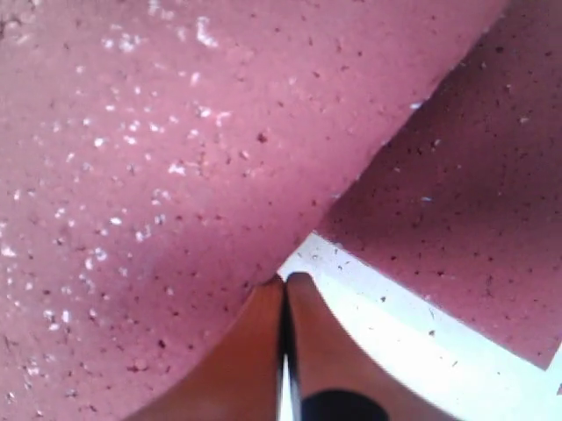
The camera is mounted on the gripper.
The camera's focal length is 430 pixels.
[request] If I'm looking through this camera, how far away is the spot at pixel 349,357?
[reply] Approx. 7.5 centimeters
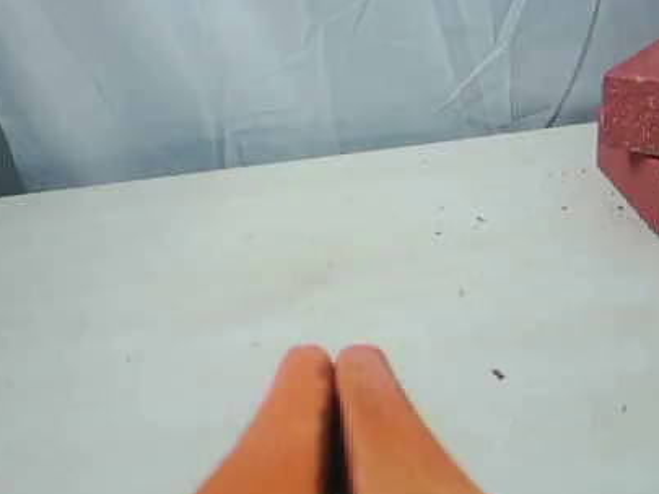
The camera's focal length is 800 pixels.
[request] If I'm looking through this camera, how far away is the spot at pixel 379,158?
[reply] Approx. 69.2 centimeters
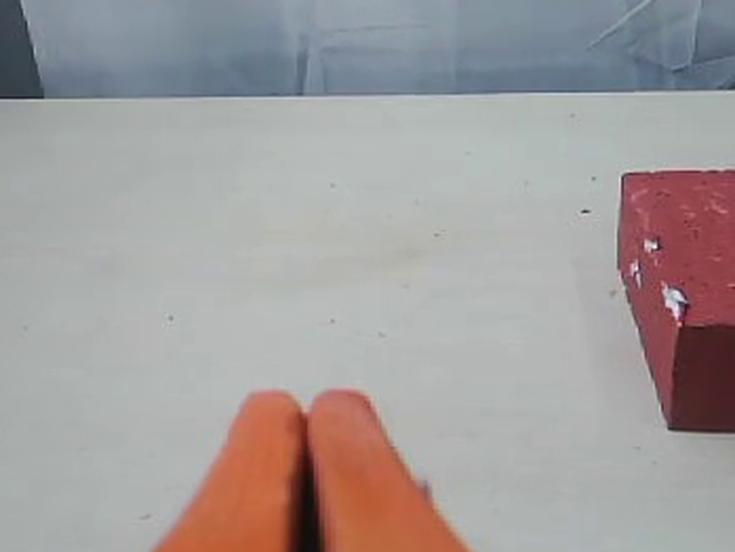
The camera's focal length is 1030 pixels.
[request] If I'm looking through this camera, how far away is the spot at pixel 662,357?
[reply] Approx. 42.0 centimeters
